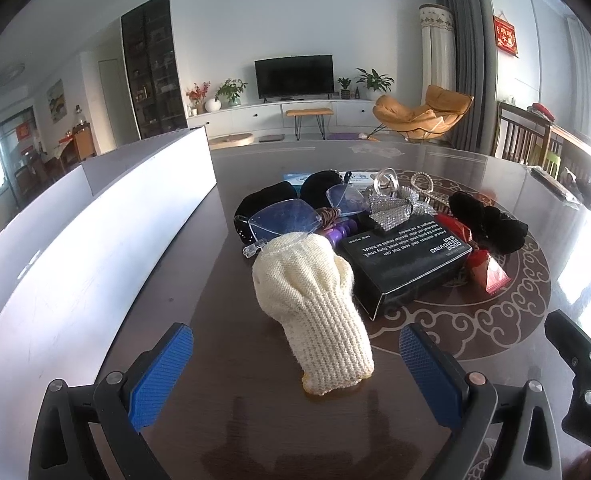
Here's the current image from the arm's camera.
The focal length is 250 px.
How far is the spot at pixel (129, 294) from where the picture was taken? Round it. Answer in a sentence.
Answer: From the viewpoint of this photo, the spot at pixel (129, 294) is 18 cm away.
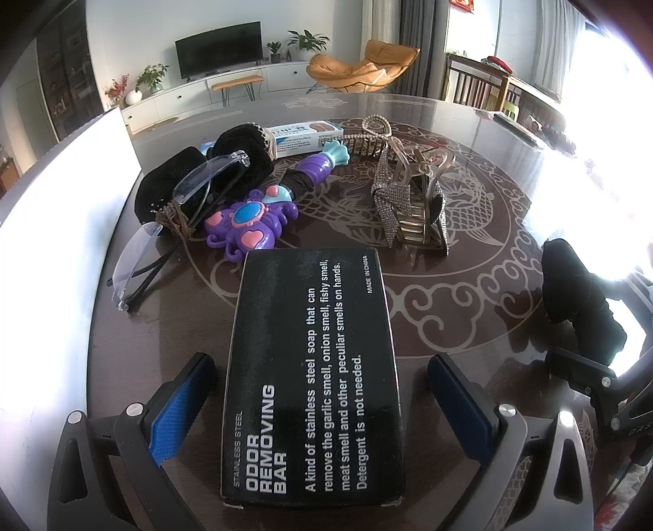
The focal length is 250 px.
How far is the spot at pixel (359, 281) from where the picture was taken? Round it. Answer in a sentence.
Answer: From the viewpoint of this photo, the spot at pixel (359, 281) is 10 cm away.
